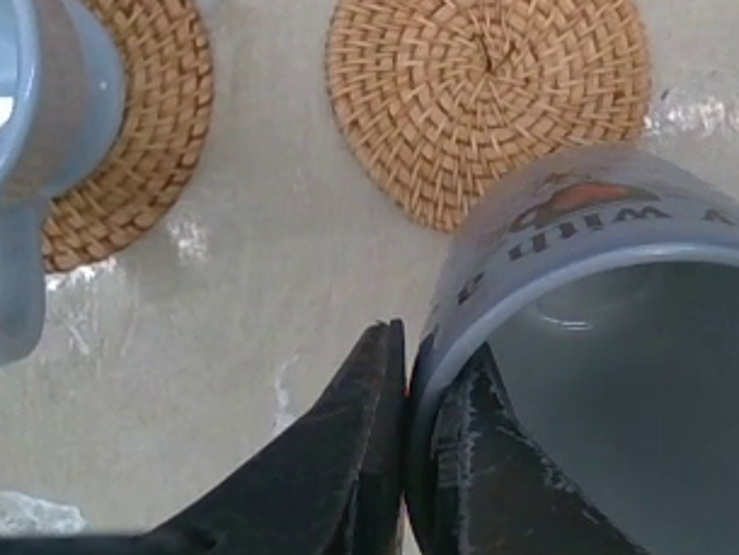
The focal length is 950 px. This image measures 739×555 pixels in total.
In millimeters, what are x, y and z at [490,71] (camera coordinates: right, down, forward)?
(36, -62, 278)

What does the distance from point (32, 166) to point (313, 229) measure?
0.101 m

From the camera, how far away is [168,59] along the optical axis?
0.922 ft

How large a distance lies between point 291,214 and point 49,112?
3.93 inches

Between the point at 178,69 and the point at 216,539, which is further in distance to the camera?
the point at 178,69

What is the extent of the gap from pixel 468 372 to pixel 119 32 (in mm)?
200

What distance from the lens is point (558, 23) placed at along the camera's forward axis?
27.7 centimetres

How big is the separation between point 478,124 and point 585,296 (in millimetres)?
99

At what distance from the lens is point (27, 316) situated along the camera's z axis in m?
0.225

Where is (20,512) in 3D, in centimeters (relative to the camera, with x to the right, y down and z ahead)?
(-10.2, 6.9, 30.0)

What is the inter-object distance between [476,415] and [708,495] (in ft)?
0.239

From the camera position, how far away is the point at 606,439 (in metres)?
0.177

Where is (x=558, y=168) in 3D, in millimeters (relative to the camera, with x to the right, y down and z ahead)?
(34, -20, 168)

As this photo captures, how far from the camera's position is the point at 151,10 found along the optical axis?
0.279m

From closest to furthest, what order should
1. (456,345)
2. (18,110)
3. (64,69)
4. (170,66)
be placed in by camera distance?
(456,345)
(18,110)
(64,69)
(170,66)

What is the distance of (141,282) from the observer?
293mm

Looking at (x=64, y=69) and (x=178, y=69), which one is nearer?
(x=64, y=69)

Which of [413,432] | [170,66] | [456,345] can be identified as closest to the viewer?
[413,432]

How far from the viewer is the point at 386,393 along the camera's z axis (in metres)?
0.112

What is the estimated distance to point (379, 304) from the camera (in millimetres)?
292

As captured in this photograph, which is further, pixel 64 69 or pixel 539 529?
pixel 64 69

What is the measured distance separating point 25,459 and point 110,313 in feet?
0.163

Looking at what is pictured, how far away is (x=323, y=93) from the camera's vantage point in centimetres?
28.6
